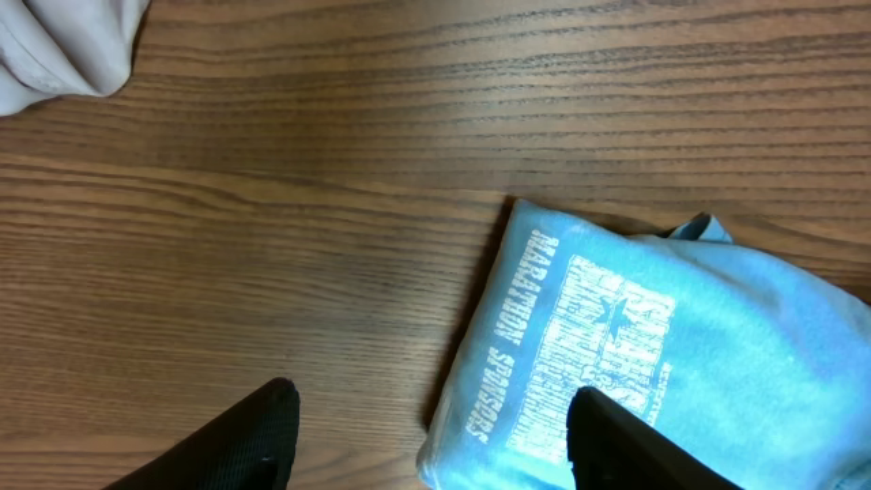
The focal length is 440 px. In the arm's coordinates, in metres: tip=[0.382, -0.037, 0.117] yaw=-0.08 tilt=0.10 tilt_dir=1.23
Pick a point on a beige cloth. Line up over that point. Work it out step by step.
Beige cloth: pixel (64, 36)
Going straight down, the gripper lands at: (429, 226)
Error right in the image ≈ -0.135 m
Error up in the image ≈ 0.080 m
Image right, in the arm's axes = (cos(yaw), sin(yaw)) = (cos(-0.08), sin(-0.08)) = (0.997, -0.080)
Image up, in the arm's axes = (-sin(yaw), cos(yaw)) = (0.080, 0.997)
Move = error right · image right + error up · image up = -0.135 · (0.997, -0.080) + 0.080 · (0.080, 0.997) = (-0.128, 0.091) m
Target = tip + move = (0.382, -0.037) + (-0.128, 0.091) = (0.254, 0.054) m
Length of the move = √((-0.128)² + 0.091²) = 0.157 m
Lined up before the move (within 0.02 m)? 0.157 ≥ 0.02, so no
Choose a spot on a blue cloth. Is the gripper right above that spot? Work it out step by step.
Blue cloth: pixel (678, 320)
Going straight down, the gripper lands at: (429, 226)
Error right in the image ≈ 0.104 m
Error up in the image ≈ -0.028 m
Image right, in the arm's axes = (cos(yaw), sin(yaw)) = (cos(-0.08), sin(-0.08)) = (0.997, -0.080)
Image up, in the arm's axes = (-sin(yaw), cos(yaw)) = (0.080, 0.997)
Move = error right · image right + error up · image up = 0.104 · (0.997, -0.080) + (-0.028) · (0.080, 0.997) = (0.101, -0.036) m
Target = tip + move = (0.382, -0.037) + (0.101, -0.036) = (0.483, -0.073) m
Length of the move = √(0.101² + (-0.036)²) = 0.107 m
Lined up (within 0.02 m)? 0.107 ≥ 0.02, so no
